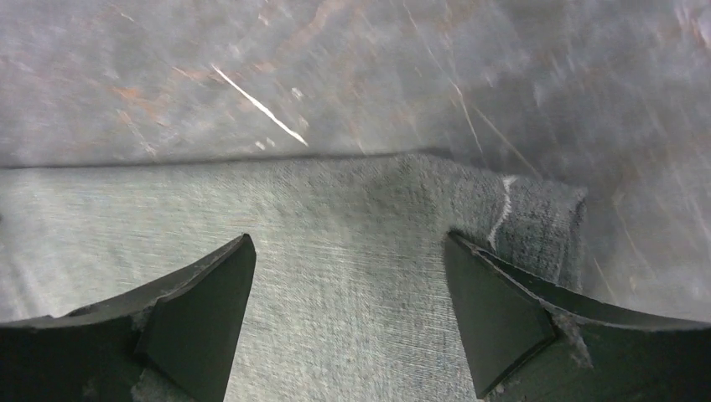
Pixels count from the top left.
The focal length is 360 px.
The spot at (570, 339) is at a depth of 6.4 centimetres.
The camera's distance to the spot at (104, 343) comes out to 5.9 centimetres.
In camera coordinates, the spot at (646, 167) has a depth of 12.0 centimetres.
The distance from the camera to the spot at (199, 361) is 9.5 centimetres.
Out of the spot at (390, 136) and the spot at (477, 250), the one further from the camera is the spot at (390, 136).
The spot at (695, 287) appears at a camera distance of 12.0 centimetres.
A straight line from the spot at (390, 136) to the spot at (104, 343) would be 12.5 centimetres long.
